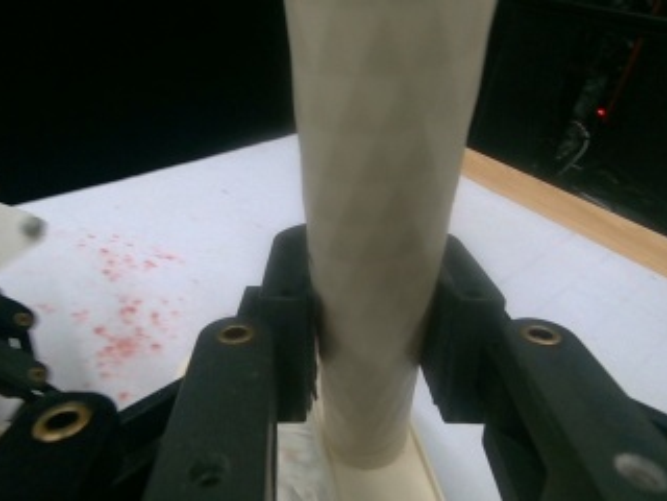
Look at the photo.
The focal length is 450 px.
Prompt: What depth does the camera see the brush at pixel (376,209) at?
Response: 0.07 metres.

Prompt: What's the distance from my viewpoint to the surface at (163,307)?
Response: 0.27 metres.

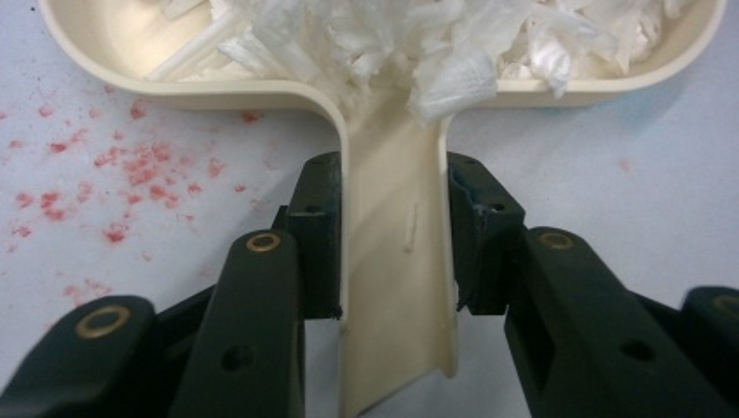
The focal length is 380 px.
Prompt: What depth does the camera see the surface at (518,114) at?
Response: 0.11 metres.

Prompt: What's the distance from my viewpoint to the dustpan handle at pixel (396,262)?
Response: 0.09 metres.

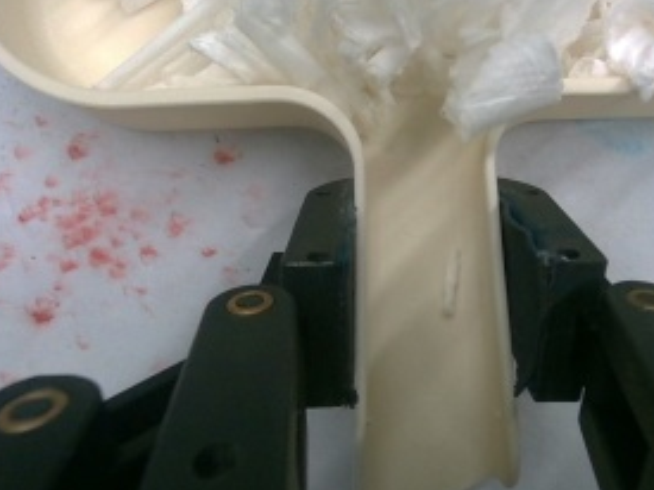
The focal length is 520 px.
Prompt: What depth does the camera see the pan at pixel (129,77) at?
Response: 0.10 metres.

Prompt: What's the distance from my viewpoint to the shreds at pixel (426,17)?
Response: 0.08 metres.

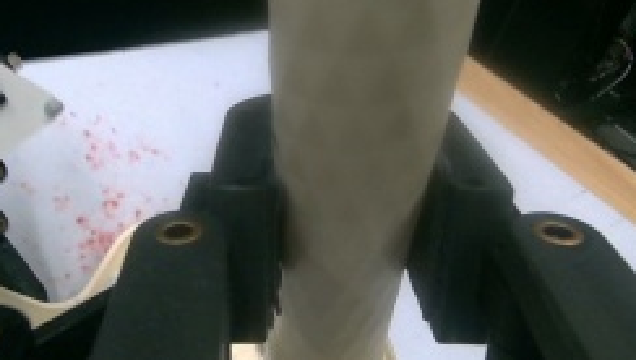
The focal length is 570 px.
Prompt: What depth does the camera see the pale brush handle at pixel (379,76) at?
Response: 0.07 metres.

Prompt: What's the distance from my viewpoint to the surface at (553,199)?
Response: 0.41 metres.

